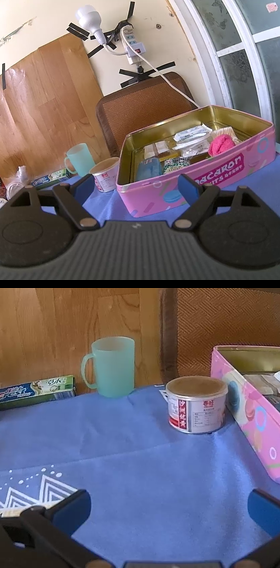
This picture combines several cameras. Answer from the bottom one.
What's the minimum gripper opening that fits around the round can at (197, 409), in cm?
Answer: I'd say 8.1 cm.
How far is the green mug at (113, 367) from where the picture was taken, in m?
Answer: It's roughly 0.446 m from the lens.
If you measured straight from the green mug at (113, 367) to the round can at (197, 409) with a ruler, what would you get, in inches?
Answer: About 8.1 in.
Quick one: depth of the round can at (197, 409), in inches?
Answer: Approximately 12.9 in.
